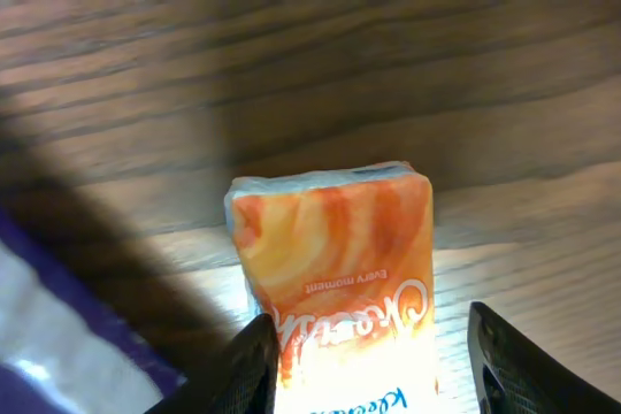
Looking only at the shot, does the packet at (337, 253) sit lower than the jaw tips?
no
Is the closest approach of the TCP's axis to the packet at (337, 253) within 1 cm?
no
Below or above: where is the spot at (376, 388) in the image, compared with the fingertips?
below
